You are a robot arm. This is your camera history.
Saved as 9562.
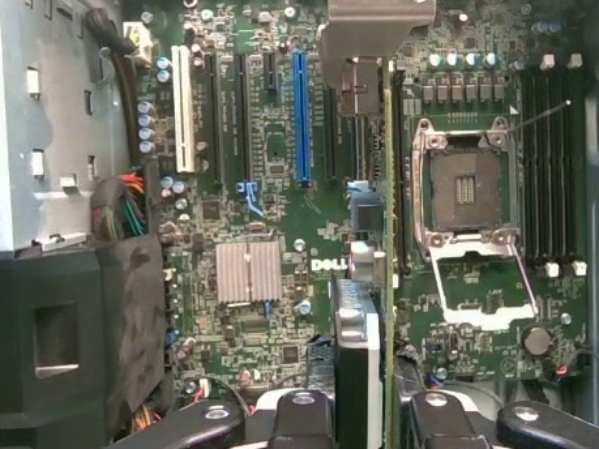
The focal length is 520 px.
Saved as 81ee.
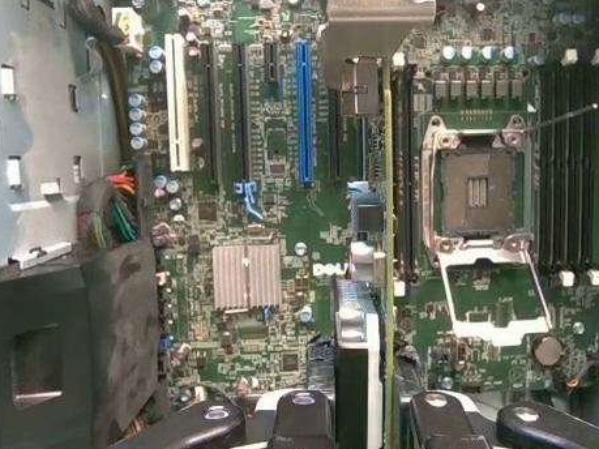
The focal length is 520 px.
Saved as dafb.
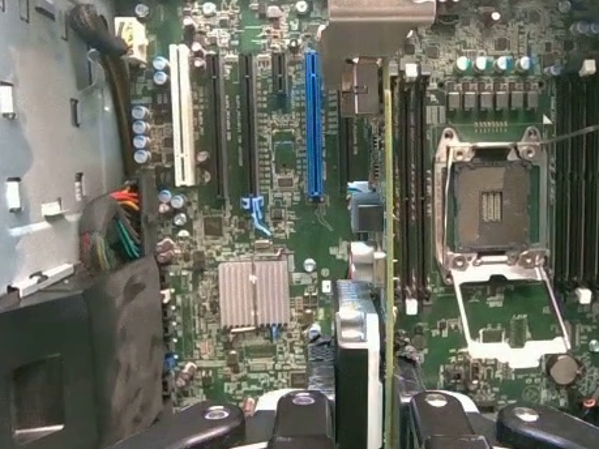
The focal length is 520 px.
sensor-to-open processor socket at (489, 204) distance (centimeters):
33.1
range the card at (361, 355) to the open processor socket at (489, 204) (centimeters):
23.9
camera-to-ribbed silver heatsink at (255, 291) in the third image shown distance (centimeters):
33.8
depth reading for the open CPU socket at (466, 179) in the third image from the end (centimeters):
36.3
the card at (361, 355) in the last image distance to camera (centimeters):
12.5
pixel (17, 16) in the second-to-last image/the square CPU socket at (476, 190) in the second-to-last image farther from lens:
square CPU socket at (476, 190) in the second-to-last image
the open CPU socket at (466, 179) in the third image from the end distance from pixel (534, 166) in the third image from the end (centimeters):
5.1
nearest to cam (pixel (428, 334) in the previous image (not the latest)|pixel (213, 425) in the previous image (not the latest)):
pixel (213, 425) in the previous image (not the latest)
